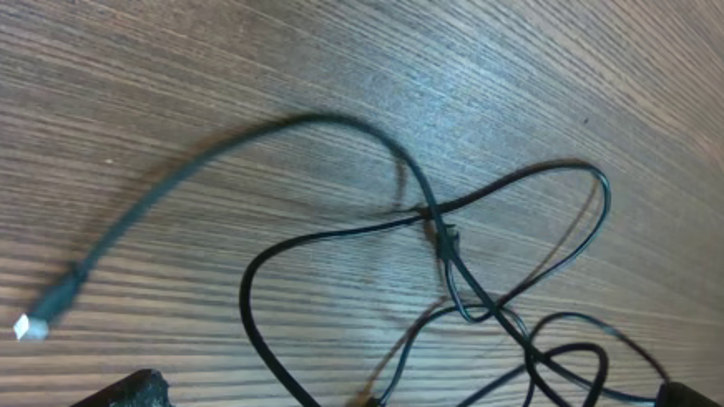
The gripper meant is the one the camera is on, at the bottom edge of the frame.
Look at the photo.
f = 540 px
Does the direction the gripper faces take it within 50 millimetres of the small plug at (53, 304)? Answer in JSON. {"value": false}
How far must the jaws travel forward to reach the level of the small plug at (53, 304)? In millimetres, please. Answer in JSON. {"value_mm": 75}
